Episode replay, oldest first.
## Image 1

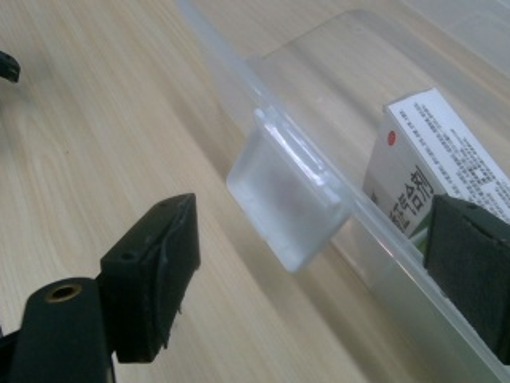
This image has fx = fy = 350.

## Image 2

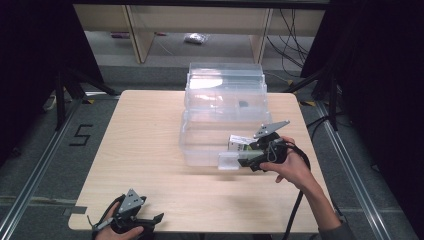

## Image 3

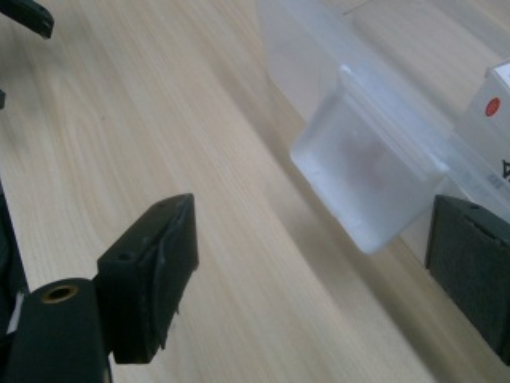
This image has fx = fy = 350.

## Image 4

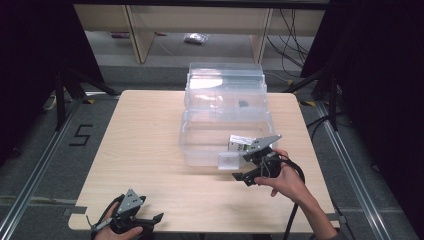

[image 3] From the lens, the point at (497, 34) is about 0.260 metres away.
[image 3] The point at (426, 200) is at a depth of 0.127 metres.
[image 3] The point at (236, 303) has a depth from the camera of 0.205 metres.
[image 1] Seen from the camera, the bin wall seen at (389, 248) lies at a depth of 0.135 metres.
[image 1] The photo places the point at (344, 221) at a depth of 0.146 metres.
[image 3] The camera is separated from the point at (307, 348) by 0.189 metres.
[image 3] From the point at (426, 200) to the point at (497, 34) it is 0.225 metres.
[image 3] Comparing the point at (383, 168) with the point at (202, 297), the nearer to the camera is the point at (383, 168).
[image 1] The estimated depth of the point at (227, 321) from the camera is 0.222 metres.
